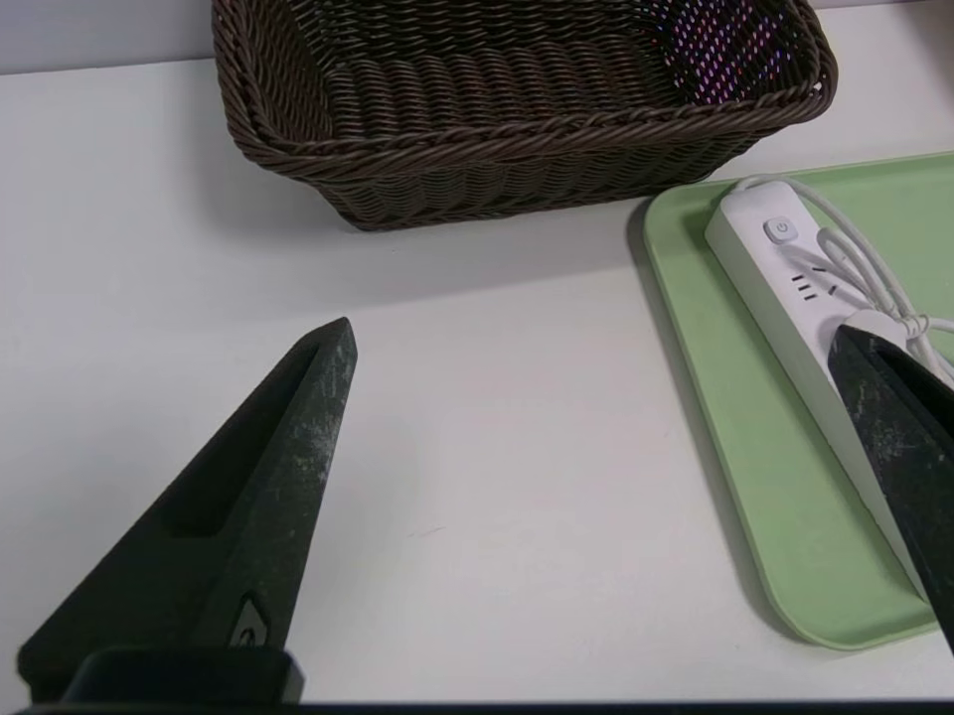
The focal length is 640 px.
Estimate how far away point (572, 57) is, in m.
0.440
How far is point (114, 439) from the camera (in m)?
0.312
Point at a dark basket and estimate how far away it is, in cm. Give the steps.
Position in the image: (502, 149)
Edges: (226, 115), (819, 115)
Span in the image = 819 - 226 = 593 px
True span ≈ 27.8 cm
Depth = focal length * true span / span in the image = 640 * 27.8 / 593 = 30.0 cm
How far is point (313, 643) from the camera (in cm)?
28.1
